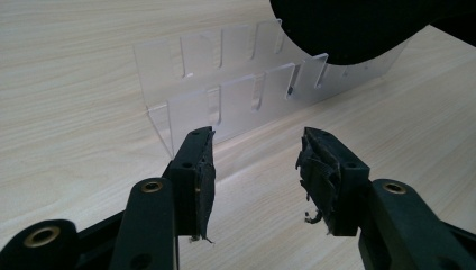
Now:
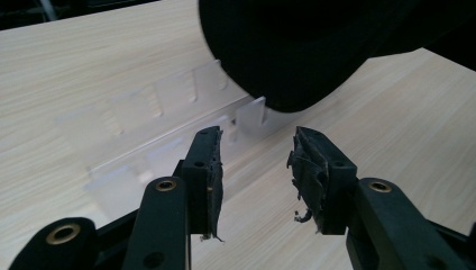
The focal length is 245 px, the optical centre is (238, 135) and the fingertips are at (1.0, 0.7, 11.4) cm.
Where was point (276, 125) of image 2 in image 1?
[328, 92]
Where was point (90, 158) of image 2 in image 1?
[150, 97]
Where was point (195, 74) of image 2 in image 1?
[258, 29]
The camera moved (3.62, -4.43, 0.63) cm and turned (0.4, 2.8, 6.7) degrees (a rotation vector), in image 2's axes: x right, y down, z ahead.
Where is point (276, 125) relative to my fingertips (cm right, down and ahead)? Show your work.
In image 1: (328, 92)
Lens distortion: small
Without the rotation = (328, 92) rotated by (-0.4, -2.8, -6.7) degrees = (309, 85)
Parallax in y = 85 - 125 = -40 px
Pixels from centre = 85 - 135 = -50 px
Depth = (focal length · move down - pixels from centre · move ahead) / parallax = (245 · (-4.43) - (-50) · 0.63) / (-40) = (-1085.35 - (-31.5)) / (-40) = -1053.85 / (-40) = 26.3 cm
Right of the camera = (x - centre x) · depth / focal length = (276 - 238) · 26.3 / 245 = 4.1 cm
Down from the camera = (y - centre y) · depth / focal length = (125 - 135) · 26.3 / 245 = -1.1 cm
From the fingertips = (right, down, depth) - fingertips = (4.1, -1.1, 26.3) - (1.0, 0.7, 11.4) = (3.1, -1.8, 14.9) cm
Is that point where the fingertips would close? no
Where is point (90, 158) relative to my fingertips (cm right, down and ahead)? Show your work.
In image 1: (150, 97)
Lens distortion: small
Without the rotation = (150, 97) rotated by (-0.4, -2.8, -6.7) degrees = (133, 109)
Parallax in y = 109 - 158 = -49 px
Pixels from centre = 109 - 135 = -26 px
Depth = (focal length · move down - pixels from centre · move ahead) / parallax = (245 · (-4.43) - (-26) · 0.63) / (-49) = (-1085.35 - (-16.38)) / (-49) = -1068.97 / (-49) = 21.8 cm
Right of the camera = (x - centre x) · depth / focal length = (90 - 238) · 21.8 / 245 = -13.2 cm
Down from the camera = (y - centre y) · depth / focal length = (158 - 135) · 21.8 / 245 = 2.0 cm
From the fingertips = (right, down, depth) - fingertips = (-13.2, 2.0, 21.8) - (1.0, 0.7, 11.4) = (-14.2, 1.3, 10.4) cm
Is that point where the fingertips would close? no
